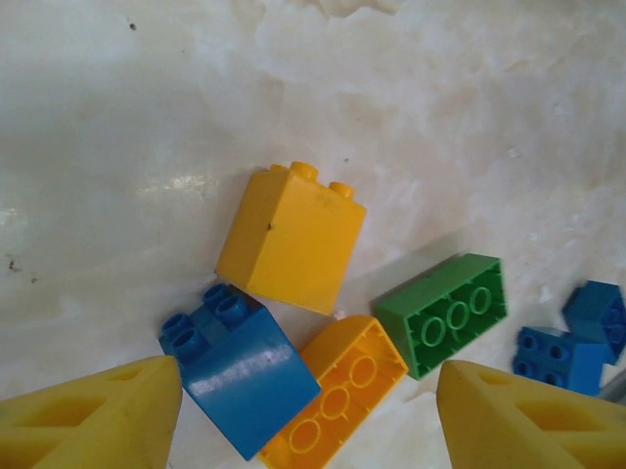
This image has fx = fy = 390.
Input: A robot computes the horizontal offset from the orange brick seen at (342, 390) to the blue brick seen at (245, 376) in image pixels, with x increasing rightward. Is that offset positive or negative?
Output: negative
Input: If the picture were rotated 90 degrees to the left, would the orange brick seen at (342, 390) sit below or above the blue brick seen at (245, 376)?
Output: above
